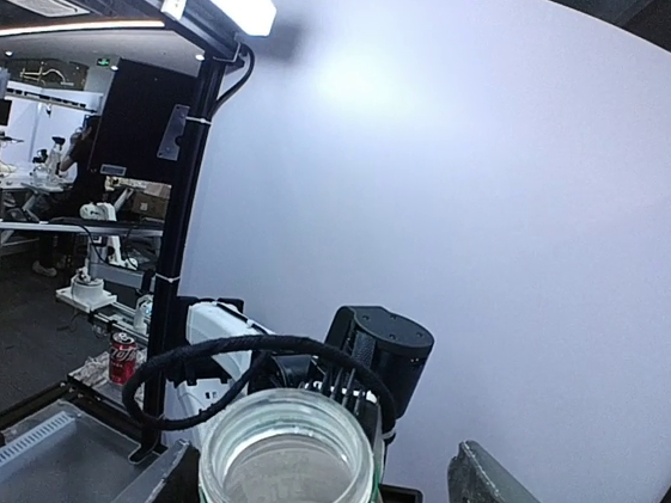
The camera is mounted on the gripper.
Determine the distance from point (452, 228) to point (201, 273).
(1) 1.245m (2) 0.691m (3) 2.244m (4) 0.384m
-> (4) 0.384m
If I'm looking through this camera, how far away is point (201, 273)?
(1) 0.218m (2) 0.368m (3) 0.620m (4) 1.046m
-> (3) 0.620m
Please tell me the depth of point (182, 77) as seen from the camera.
(1) 0.303m (2) 0.665m (3) 3.213m (4) 1.462m
-> (2) 0.665m
how far is it point (54, 276) to point (348, 290)
(1) 1.565m (2) 3.416m (3) 7.459m
-> (2) 3.416m
Give me the direct distance from point (636, 343) to point (117, 252).
(1) 1.792m (2) 0.956m (3) 3.358m (4) 0.510m
-> (2) 0.956m
please estimate depth for point (348, 290)
(1) 0.580m (2) 0.865m
-> (1) 0.580m
Give me the range from the camera to point (117, 252).
(1) 0.389m (2) 0.756m (3) 1.469m
-> (2) 0.756m
What's the range from the camera to point (452, 228)?
(1) 0.543m (2) 1.896m (3) 1.015m
-> (1) 0.543m
